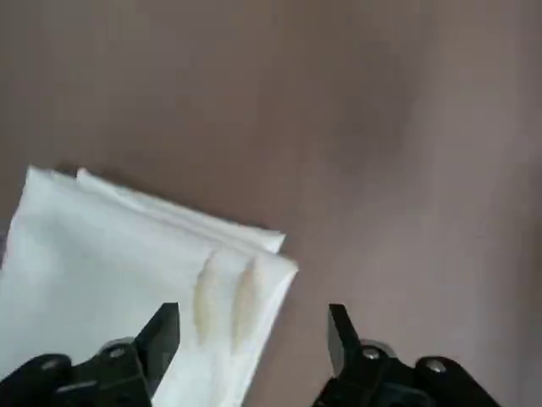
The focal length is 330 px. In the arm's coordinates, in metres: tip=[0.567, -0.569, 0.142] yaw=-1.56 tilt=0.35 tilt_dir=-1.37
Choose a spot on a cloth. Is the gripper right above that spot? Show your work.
Cloth: at (100, 252)
Spot straight below the gripper: (216, 262)
Error right in the picture ~ -0.086 m
Error up in the picture ~ 0.012 m
Picture right, in the arm's axes = (cos(yaw), sin(yaw)) = (cos(-1.56), sin(-1.56)) = (0.011, -1.000)
Picture up, in the arm's axes = (-sin(yaw), cos(yaw)) = (1.000, 0.011)
Move = error right * picture right + error up * picture up = -0.086 * (0.011, -1.000) + 0.012 * (1.000, 0.011) = (0.011, 0.086) m
Goal = tip + move = (0.567, -0.569) + (0.011, 0.086) = (0.578, -0.483) m
Length of the move = sqrt(0.011**2 + 0.086**2) = 0.087 m
Lined up (within 0.02 m)? 0.087 >= 0.02, so no
